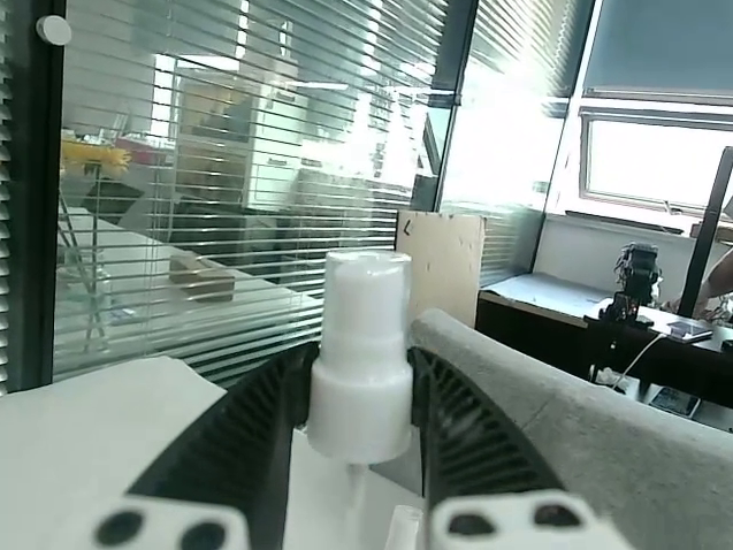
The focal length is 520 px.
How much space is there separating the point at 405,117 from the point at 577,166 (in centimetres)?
118.0

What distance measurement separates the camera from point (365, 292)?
0.384 feet

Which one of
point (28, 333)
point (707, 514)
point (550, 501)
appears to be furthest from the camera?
point (28, 333)

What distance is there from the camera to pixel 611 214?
208.8cm

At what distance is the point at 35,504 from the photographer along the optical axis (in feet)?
1.563

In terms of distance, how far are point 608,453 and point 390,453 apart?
40.3cm

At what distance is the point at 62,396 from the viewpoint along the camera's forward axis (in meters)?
0.660

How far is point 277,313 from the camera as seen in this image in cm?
106.4

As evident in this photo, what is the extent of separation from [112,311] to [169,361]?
0.373 feet

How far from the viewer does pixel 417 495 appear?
57.8 centimetres

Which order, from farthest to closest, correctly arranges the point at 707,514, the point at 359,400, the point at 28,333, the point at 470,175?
the point at 470,175 → the point at 28,333 → the point at 707,514 → the point at 359,400

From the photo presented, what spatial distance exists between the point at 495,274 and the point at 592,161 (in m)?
0.672

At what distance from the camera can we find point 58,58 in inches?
23.43

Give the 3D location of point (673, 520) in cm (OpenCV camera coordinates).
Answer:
(25.3, 20.2, 42.2)

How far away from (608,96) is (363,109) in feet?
4.449

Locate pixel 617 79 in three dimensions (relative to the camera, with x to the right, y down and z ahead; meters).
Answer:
(0.979, -0.761, 2.014)

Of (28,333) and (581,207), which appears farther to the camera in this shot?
(581,207)

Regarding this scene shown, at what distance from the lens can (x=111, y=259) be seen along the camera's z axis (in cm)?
77.4

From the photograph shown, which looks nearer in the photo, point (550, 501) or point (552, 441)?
point (550, 501)

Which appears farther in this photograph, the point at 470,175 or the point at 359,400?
the point at 470,175

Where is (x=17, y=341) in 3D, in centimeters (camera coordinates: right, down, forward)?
(-42.7, 8.1, 64.6)

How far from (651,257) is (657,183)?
41.69 inches

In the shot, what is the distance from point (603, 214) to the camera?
2.107 metres
